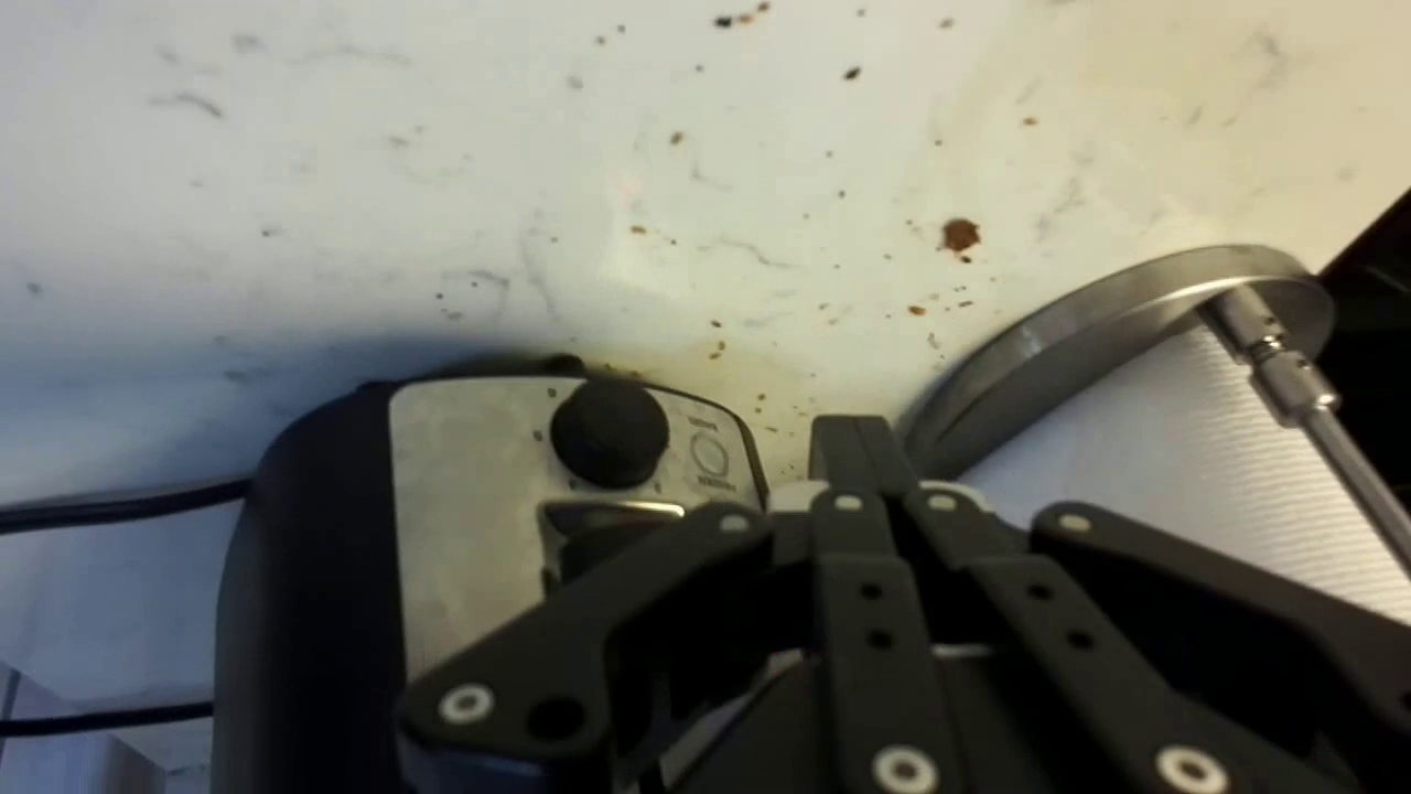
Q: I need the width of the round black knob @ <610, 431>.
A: approx. 0.028 m
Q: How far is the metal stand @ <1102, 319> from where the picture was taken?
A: approx. 0.268 m
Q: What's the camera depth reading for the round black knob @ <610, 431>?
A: approx. 0.195 m
